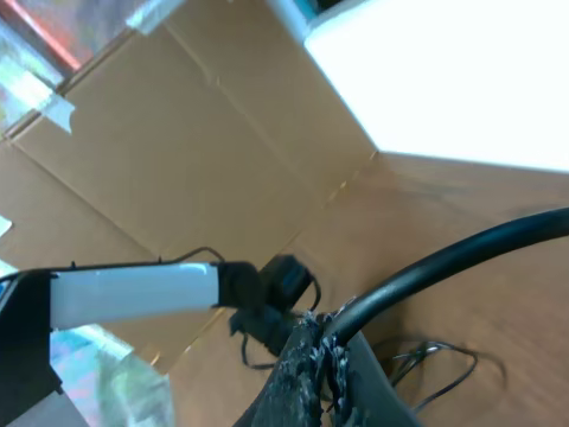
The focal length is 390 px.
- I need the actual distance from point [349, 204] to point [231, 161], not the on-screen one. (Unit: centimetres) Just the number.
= 30.8
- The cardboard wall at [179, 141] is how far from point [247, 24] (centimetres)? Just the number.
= 30.2
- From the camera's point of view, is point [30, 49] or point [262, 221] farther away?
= point [262, 221]
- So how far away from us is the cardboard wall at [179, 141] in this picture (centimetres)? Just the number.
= 88.3
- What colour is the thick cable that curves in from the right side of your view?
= The thick cable is black.
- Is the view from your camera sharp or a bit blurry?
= The view is a bit blurry, especially in the background.
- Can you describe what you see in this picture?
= I see a tilted view of a brown surface beside taped cardboard, with a black and white robot arm on the left, a thick black cable in front, thin dark wires and a bright white panel at the top right.
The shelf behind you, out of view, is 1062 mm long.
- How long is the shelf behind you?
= 1062 mm
